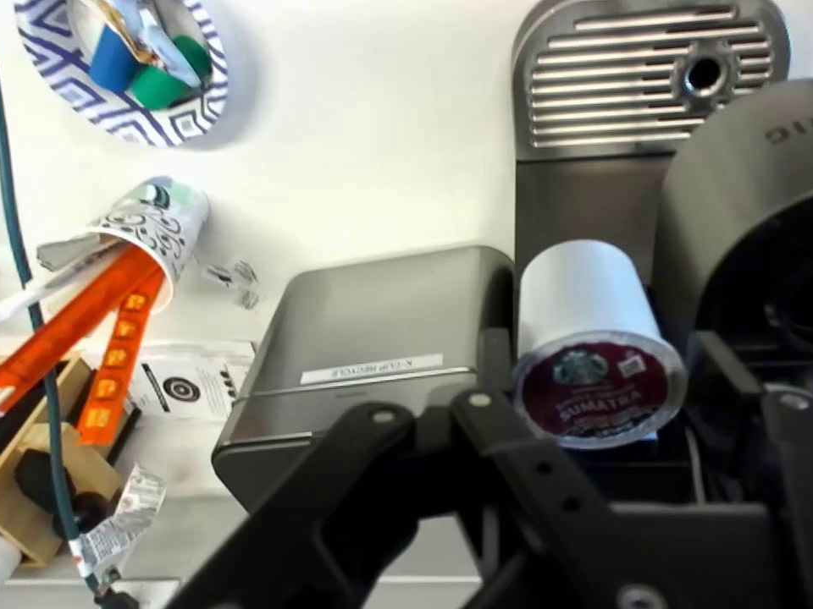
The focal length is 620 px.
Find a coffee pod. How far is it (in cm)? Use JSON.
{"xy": [600, 373], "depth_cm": 16.4}
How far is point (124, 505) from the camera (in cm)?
69.6
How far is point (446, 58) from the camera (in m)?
0.489
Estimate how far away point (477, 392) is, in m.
0.125
